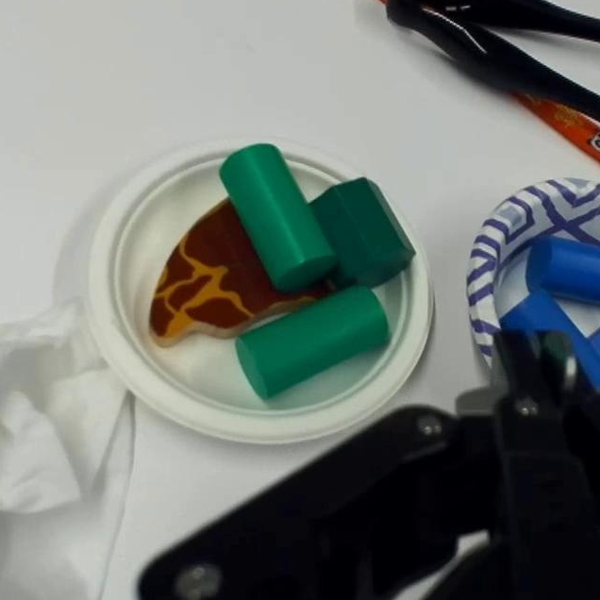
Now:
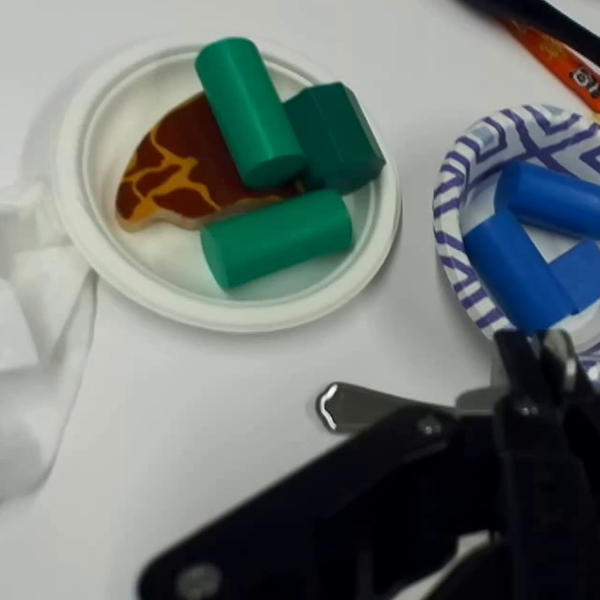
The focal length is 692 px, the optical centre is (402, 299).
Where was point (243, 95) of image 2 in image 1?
[269, 200]
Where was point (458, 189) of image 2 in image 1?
[490, 273]
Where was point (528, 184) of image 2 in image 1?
[559, 258]
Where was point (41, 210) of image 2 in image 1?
[76, 336]
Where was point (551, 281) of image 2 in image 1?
[592, 357]
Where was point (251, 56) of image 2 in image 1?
[274, 160]
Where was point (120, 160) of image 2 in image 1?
[151, 276]
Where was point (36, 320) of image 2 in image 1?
[76, 451]
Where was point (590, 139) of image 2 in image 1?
out of view
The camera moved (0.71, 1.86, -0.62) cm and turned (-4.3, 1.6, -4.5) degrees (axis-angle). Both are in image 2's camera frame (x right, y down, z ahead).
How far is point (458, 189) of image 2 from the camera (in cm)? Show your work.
In image 1: (490, 273)
Lens distortion: small
With the camera's turn undone = (490, 273) rotated by (4.3, -1.6, 4.5) degrees = (475, 227)
Disparity in y = 227 - 189 = 38 px
Pixels from centre = 227 - 299 = -72 px
Depth = (focal length · move down - pixels from centre · move ahead) / disparity = (692 · 1.86 - (-72) · (-0.62)) / 38 = (1287.12 - 44.64) / 38 = 1242.48 / 38 = 32.7 cm
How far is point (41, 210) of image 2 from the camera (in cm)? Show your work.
In image 1: (76, 336)
Lens distortion: small
With the camera's turn undone = (76, 336) rotated by (4.3, -1.6, 4.5) degrees = (52, 257)
Disparity in y = 257 - 210 = 47 px
Pixels from centre = 257 - 299 = -42 px
Depth = (focal length · move down - pixels from centre · move ahead) / disparity = (692 · 1.86 - (-42) · (-0.62)) / 47 = (1287.12 - 26.04) / 47 = 1261.08 / 47 = 26.8 cm
